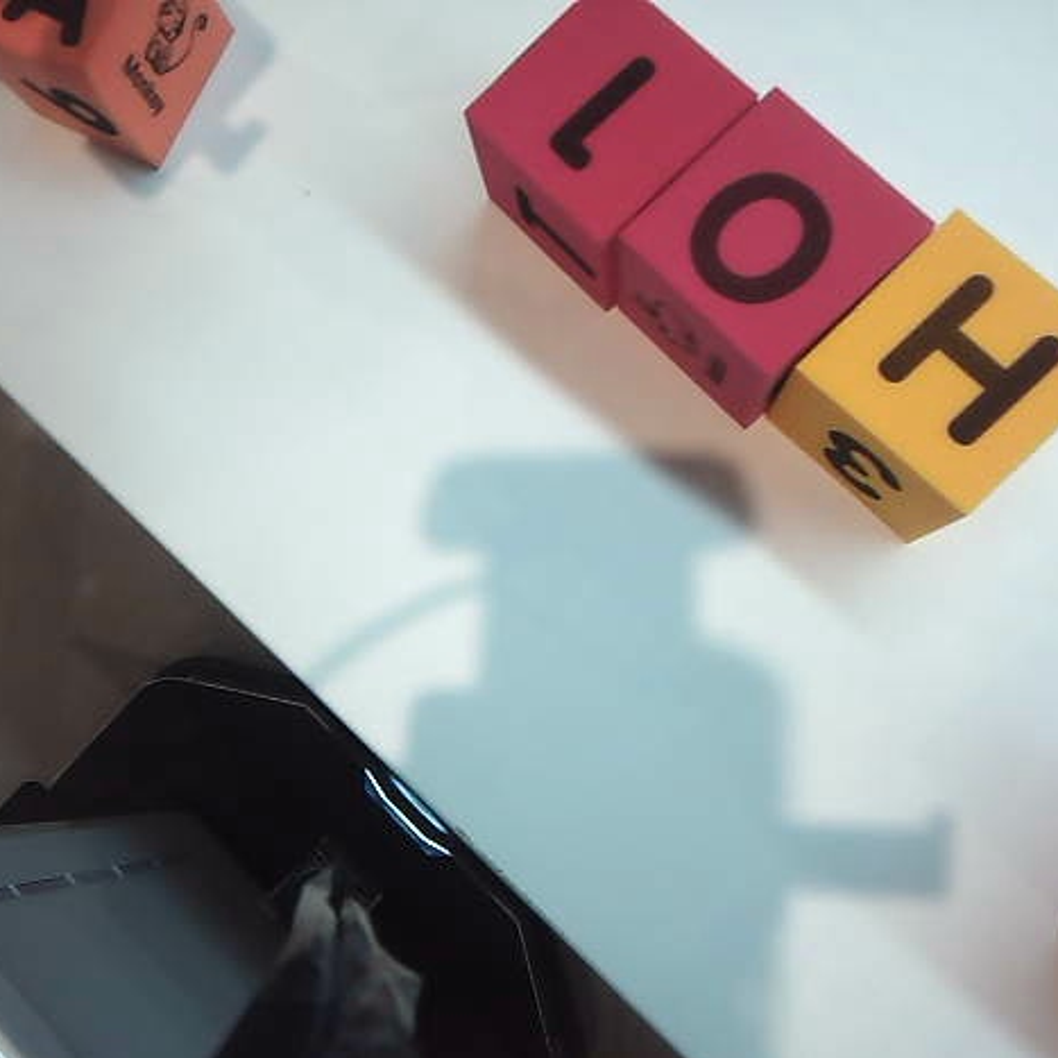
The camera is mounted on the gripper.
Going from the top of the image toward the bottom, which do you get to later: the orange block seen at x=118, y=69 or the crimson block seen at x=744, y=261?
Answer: The crimson block.
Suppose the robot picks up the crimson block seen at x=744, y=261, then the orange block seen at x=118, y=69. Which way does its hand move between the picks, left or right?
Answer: Left.
